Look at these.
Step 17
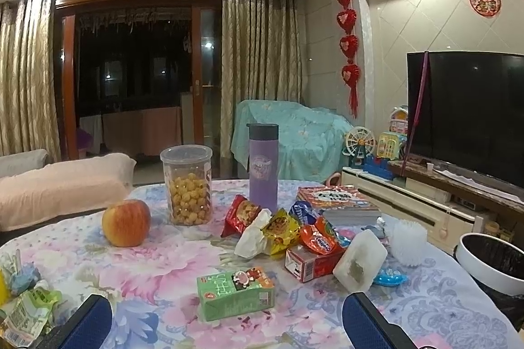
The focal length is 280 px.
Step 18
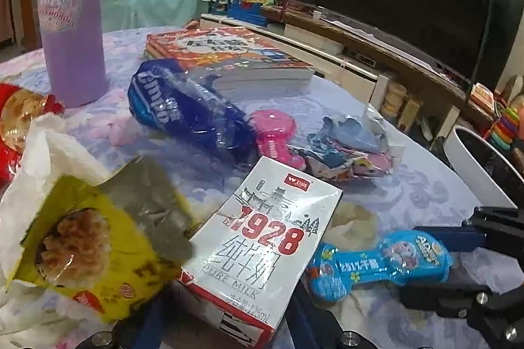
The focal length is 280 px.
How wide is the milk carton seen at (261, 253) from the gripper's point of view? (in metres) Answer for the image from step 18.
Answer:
0.044
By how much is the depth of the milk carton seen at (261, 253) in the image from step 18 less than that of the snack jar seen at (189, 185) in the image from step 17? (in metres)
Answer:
0.418
